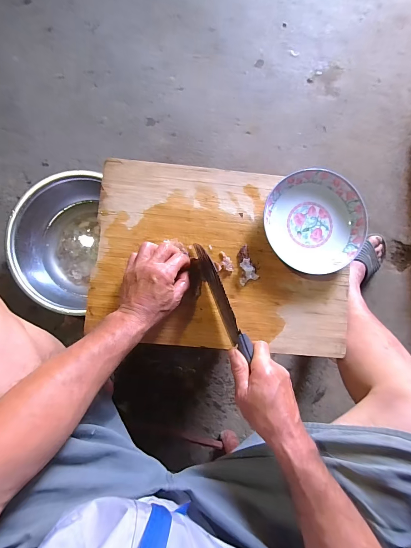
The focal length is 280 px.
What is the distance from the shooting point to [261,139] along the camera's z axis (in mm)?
817

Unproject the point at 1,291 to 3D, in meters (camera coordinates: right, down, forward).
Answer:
(-0.547, 0.047, 0.753)

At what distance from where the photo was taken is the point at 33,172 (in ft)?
2.488

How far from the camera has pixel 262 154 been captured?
822mm

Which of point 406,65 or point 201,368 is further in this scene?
point 406,65

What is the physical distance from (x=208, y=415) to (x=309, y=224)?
0.564 metres

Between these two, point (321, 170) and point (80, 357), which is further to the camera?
point (321, 170)

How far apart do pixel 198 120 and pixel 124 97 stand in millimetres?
216

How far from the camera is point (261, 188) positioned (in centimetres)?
50.3

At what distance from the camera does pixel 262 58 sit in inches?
32.64

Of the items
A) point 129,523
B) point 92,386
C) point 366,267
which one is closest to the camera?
point 129,523

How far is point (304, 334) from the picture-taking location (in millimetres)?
487

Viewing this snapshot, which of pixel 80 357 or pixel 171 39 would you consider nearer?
pixel 80 357

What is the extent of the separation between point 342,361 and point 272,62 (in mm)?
850

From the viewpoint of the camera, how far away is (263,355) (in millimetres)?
381

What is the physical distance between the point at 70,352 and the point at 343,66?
1.080 meters

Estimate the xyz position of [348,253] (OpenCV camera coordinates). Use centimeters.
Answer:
(24.3, -3.4, 47.7)

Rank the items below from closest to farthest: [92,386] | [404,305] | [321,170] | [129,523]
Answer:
[129,523] → [92,386] → [321,170] → [404,305]

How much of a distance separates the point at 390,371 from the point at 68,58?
1059 millimetres

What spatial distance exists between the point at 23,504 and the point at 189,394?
483 millimetres

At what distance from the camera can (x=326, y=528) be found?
0.967 feet

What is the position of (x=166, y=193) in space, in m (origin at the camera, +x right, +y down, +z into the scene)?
(-0.068, -0.140, 0.489)

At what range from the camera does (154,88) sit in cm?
79.6
